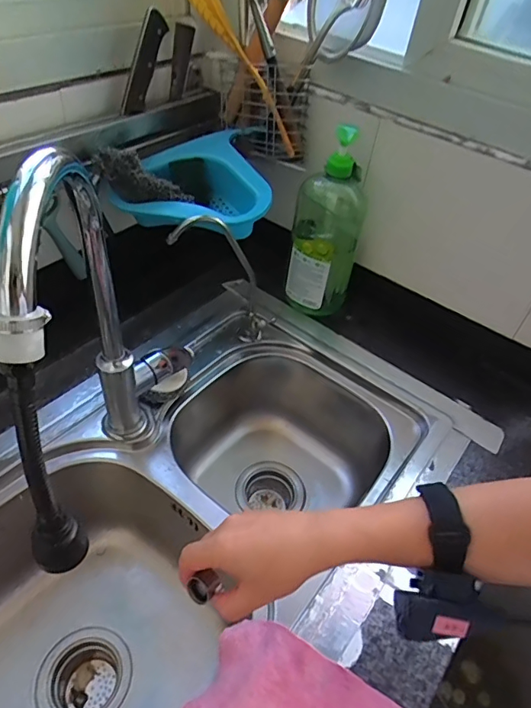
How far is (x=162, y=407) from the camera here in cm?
66.9

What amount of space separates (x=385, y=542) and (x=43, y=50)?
0.78 m

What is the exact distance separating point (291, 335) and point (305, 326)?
3.1 cm

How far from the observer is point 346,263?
0.85 m

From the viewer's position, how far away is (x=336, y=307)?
878 millimetres

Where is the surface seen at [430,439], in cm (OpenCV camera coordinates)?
(23.4, 12.0, 68.8)

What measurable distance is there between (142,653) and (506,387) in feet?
2.15

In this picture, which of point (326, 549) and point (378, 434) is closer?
point (326, 549)

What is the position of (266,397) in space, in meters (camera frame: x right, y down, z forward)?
(0.002, 0.079, 0.895)

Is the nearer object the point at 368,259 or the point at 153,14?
the point at 153,14

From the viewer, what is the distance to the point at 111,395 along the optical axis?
57.6 cm

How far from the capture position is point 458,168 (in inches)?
29.70

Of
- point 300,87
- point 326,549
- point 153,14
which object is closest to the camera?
point 326,549

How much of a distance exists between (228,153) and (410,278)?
631 mm

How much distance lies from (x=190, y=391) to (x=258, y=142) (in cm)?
42.0

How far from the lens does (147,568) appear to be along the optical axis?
691 mm

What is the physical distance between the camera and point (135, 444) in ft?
2.11

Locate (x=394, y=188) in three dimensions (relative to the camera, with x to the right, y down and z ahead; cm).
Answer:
(24.2, -31.1, 91.1)

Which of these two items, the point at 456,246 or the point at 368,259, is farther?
the point at 368,259

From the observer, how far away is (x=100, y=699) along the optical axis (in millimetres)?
632

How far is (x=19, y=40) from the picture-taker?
26.67 inches

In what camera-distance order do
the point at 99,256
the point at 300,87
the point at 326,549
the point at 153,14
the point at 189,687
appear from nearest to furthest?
the point at 326,549 → the point at 99,256 → the point at 189,687 → the point at 153,14 → the point at 300,87

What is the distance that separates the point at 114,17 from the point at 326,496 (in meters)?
0.78
